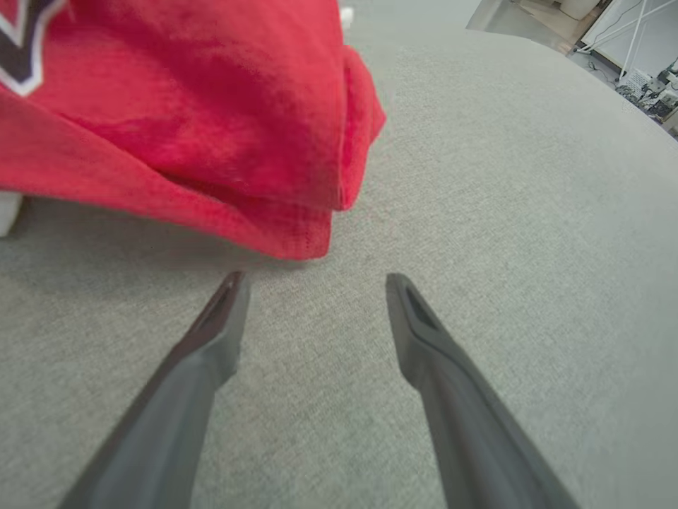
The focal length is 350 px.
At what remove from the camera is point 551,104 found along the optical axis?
1.454 feet

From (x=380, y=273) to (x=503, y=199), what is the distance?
13.8 cm

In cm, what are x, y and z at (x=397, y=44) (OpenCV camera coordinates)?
(6.4, -23.3, 38.8)

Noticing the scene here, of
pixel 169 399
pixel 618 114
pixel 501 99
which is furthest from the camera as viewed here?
pixel 618 114

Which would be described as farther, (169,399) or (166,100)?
(166,100)

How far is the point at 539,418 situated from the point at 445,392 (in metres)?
0.13

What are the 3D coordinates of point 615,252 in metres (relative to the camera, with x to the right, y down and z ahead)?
(0.213, -0.002, 0.283)

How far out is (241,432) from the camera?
118 millimetres

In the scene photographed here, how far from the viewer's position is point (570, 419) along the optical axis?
0.18 m

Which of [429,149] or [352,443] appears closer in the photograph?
[352,443]

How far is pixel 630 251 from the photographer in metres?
0.29

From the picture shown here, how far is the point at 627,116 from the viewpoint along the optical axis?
545 mm

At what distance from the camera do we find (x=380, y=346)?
0.15m

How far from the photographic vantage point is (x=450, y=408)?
69 mm

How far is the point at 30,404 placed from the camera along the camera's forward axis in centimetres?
10.5

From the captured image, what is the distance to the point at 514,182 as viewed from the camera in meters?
0.28

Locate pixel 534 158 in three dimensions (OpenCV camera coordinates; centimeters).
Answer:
(17.2, -8.5, 32.1)

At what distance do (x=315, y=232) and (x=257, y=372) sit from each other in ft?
0.20

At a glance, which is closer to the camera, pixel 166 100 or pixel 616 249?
pixel 166 100

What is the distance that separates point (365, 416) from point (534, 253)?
0.554 feet

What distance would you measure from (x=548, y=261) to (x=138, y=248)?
0.24 metres

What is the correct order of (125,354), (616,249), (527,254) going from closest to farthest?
(125,354), (527,254), (616,249)

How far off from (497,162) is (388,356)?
210 millimetres
